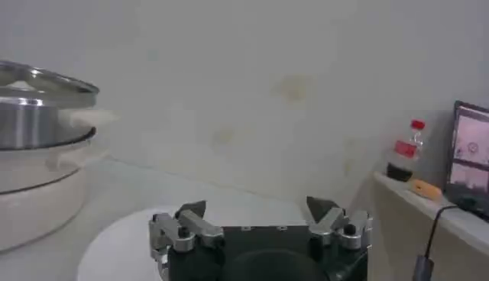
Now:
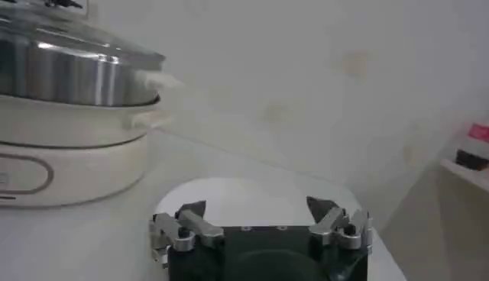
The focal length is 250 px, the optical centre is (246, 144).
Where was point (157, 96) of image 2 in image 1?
[91, 130]
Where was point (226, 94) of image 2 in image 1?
[174, 118]
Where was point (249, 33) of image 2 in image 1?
[194, 60]
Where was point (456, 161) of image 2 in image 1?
[387, 173]
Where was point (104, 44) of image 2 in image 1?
[25, 88]
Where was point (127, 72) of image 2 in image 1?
[53, 112]
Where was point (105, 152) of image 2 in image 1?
[30, 193]
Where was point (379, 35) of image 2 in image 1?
[313, 63]
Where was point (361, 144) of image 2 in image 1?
[304, 162]
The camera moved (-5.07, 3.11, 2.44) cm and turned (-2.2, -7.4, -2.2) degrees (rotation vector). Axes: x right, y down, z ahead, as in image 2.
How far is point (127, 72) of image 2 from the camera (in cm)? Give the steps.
Match in image 1: (53, 112)
Lens distortion: small
With the camera's turn undone = (53, 112) rotated by (2.2, 7.4, 2.2) degrees = (101, 99)
Parallax in y = 99 - 72 = 27 px
Pixels from centre = 99 - 144 = -45 px
Depth = (focal length * move down - pixels from centre * move ahead) / parallax = (250 * 3.11 - (-45) * 2.44) / 27 = (777.5 - (-109.8)) / 27 = 887.3 / 27 = 32.9 cm
